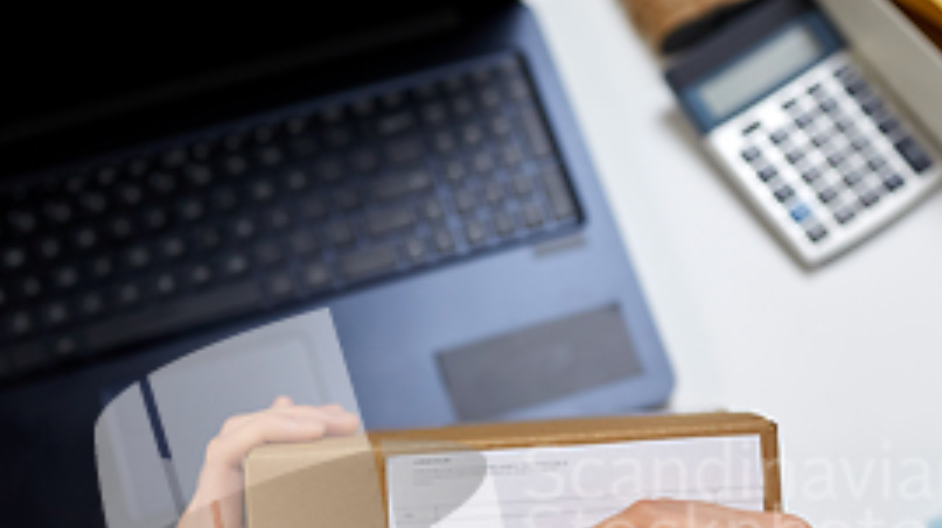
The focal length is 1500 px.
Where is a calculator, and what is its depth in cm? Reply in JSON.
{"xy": [803, 127], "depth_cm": 87.1}
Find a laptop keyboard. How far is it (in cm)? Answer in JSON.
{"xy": [232, 225], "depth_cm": 82.9}
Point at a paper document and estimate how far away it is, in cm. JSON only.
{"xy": [506, 526], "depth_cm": 61.8}
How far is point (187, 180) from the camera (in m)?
0.833
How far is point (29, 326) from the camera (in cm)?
81.1
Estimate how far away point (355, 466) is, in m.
0.615
